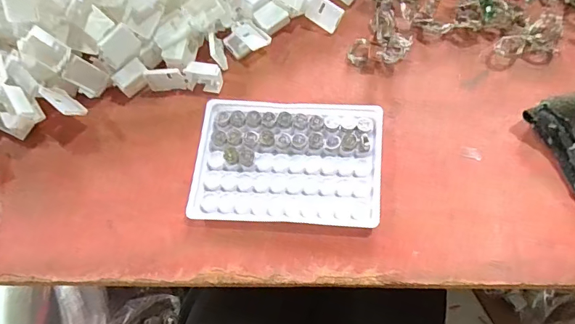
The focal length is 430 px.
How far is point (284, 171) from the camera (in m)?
0.298
